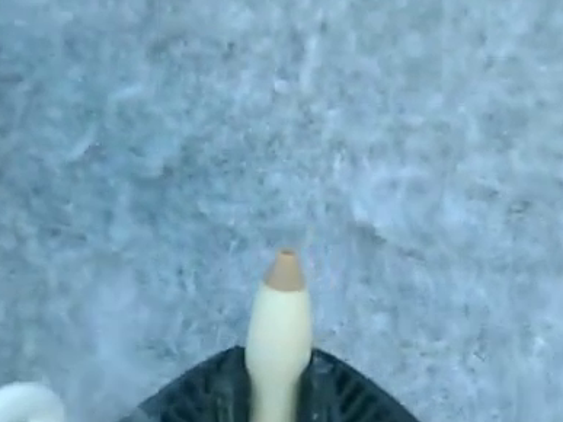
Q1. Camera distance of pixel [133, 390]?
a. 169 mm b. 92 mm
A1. a.

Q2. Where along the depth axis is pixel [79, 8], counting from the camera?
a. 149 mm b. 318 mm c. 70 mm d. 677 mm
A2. a.

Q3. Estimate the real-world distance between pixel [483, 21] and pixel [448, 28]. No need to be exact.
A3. 7 mm.

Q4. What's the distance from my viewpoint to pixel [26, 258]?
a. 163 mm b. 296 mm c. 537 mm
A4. a.

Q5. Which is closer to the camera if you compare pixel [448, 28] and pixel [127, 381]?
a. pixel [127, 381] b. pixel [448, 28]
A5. b.

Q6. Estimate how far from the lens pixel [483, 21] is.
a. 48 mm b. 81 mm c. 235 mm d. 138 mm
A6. d.

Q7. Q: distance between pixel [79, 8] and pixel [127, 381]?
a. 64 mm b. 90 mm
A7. b.

